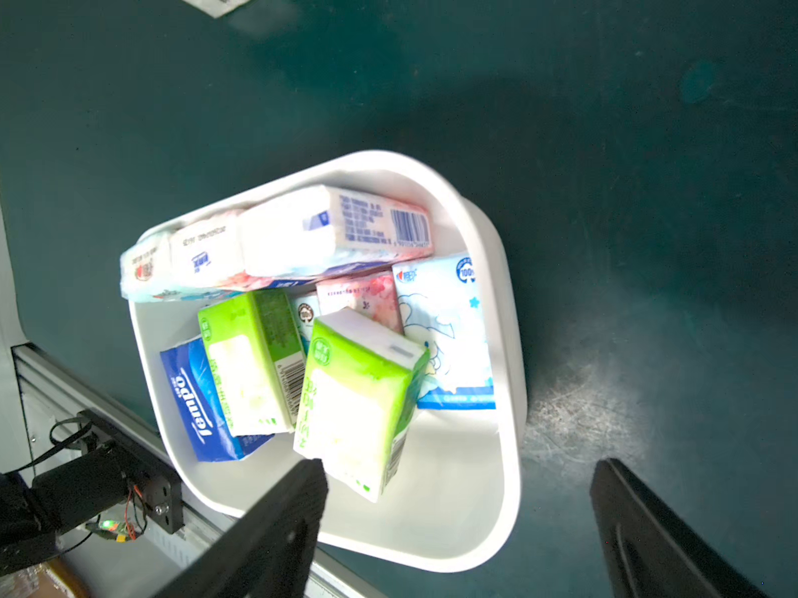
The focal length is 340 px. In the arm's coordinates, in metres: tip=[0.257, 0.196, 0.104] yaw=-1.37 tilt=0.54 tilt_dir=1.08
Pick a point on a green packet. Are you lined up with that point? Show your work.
Green packet: pixel (366, 364)
Where the gripper would land: (494, 432)
Offset right in the image ≈ -0.062 m
Offset up in the image ≈ 0.014 m
Image right, in the arm's axes = (cos(yaw), sin(yaw)) = (cos(-1.37), sin(-1.37)) = (0.199, -0.980)
Image up, in the arm's axes = (-sin(yaw), cos(yaw)) = (0.980, 0.199)
Move = offset right × image right + offset up × image up = -0.062 × (0.199, -0.980) + 0.014 × (0.980, 0.199) = (0.001, 0.064) m
Goal = tip + move = (0.257, 0.196) + (0.001, 0.064) = (0.258, 0.260) m
Length of the move = √(0.001² + 0.064²) = 0.064 m
Lined up (within 0.02 m)? 0.064 ≥ 0.02, so no
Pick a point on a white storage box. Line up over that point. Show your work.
White storage box: pixel (439, 524)
Where the gripper would land: (494, 432)
Offset right in the image ≈ -0.030 m
Offset up in the image ≈ -0.057 m
Image right, in the arm's axes = (cos(yaw), sin(yaw)) = (cos(-1.37), sin(-1.37)) = (0.199, -0.980)
Image up, in the arm's axes = (-sin(yaw), cos(yaw)) = (0.980, 0.199)
Move = offset right × image right + offset up × image up = -0.030 × (0.199, -0.980) + (-0.057) × (0.980, 0.199) = (-0.062, 0.018) m
Goal = tip + move = (0.257, 0.196) + (-0.062, 0.018) = (0.195, 0.214) m
Length of the move = √((-0.062)² + 0.018²) = 0.065 m
Lined up before moving (within 0.02 m)? 0.065 ≥ 0.02, so no
